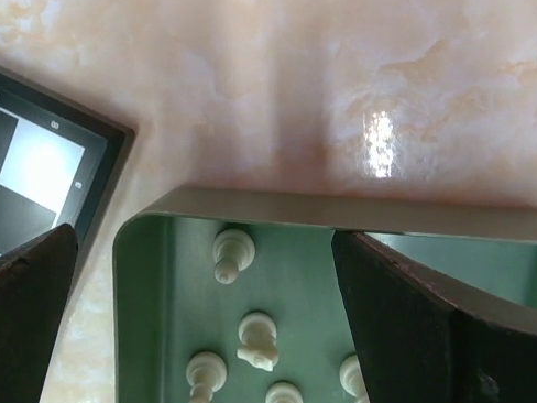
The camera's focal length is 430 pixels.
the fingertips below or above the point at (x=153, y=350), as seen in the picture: above
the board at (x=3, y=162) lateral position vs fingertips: left: 3.6 in
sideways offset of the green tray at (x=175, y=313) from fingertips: left: 0.6 in
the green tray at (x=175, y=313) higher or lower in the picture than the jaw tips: lower
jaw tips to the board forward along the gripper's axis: 1.9 in
